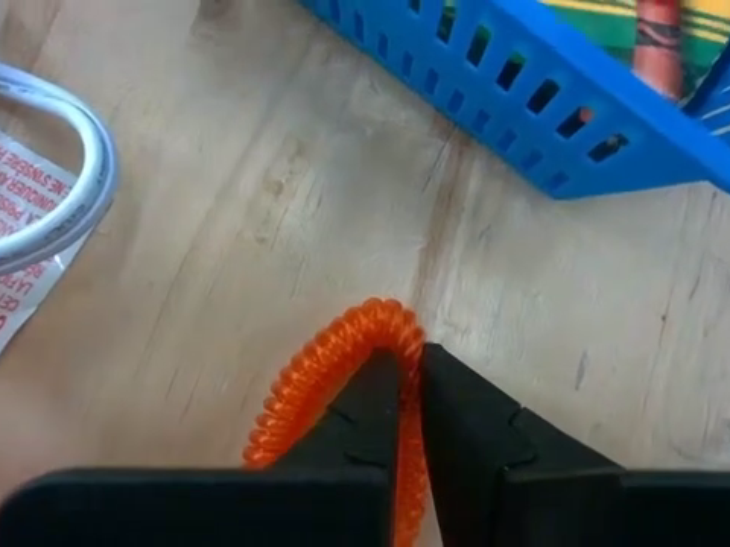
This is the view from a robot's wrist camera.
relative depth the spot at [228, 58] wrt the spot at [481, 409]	2 in
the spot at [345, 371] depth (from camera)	4 in
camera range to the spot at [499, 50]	3 in
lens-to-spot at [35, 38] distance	5 in
